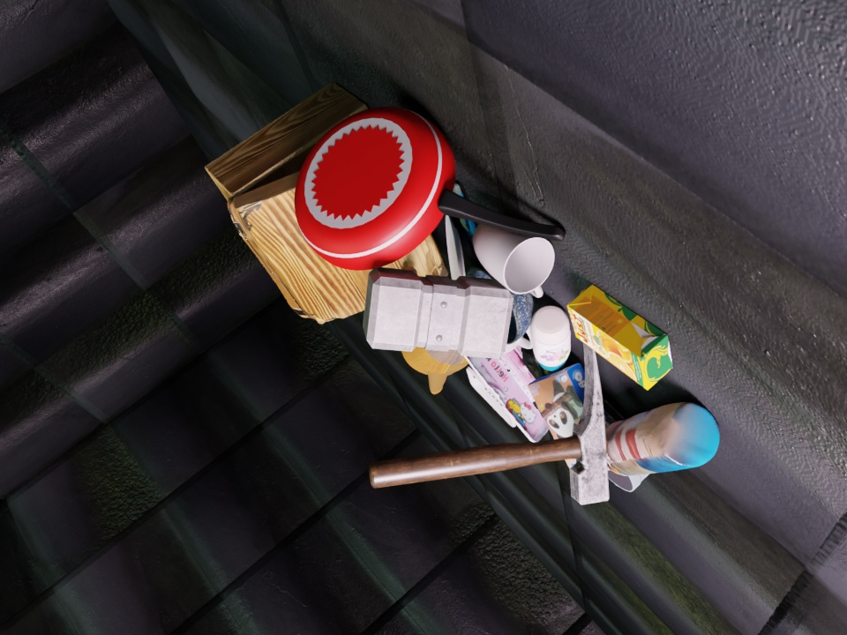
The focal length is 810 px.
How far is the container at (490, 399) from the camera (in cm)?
152.5
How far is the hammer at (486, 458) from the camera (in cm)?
99.4
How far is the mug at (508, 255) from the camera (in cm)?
96.4
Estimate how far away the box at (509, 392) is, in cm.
129.3
